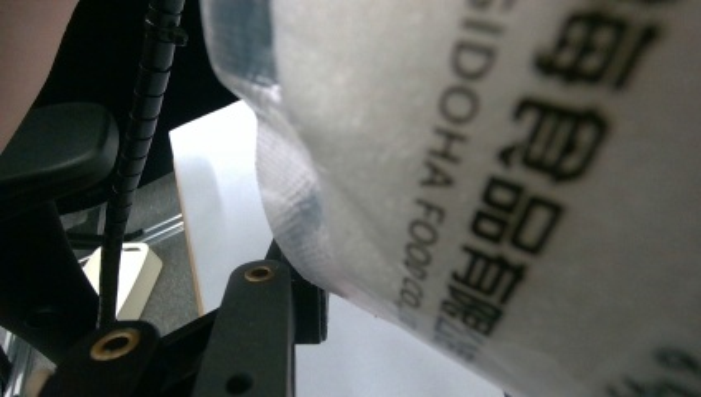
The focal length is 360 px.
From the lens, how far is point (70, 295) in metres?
0.285

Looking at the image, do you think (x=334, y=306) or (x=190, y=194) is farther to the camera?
(x=190, y=194)

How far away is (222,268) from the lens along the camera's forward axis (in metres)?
0.248

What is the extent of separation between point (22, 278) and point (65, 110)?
0.124 metres

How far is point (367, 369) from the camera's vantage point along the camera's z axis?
186mm

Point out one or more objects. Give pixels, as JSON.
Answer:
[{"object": "printed film", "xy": [496, 166]}]

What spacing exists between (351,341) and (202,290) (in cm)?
10.9

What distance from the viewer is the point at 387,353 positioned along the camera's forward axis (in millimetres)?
189

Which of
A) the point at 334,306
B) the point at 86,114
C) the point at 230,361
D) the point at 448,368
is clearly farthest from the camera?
the point at 86,114

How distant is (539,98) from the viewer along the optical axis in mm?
37

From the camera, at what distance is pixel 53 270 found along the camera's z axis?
266mm

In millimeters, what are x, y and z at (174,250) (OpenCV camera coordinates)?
(-573, 172, 1170)

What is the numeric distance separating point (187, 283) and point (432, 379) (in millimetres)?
1054

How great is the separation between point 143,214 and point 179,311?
48.8cm

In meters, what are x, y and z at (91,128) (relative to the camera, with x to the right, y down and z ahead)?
(-0.166, -0.045, 0.229)

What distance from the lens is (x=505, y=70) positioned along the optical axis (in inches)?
1.47

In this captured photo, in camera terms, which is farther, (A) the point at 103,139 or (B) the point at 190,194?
(B) the point at 190,194

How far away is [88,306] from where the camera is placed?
0.984ft
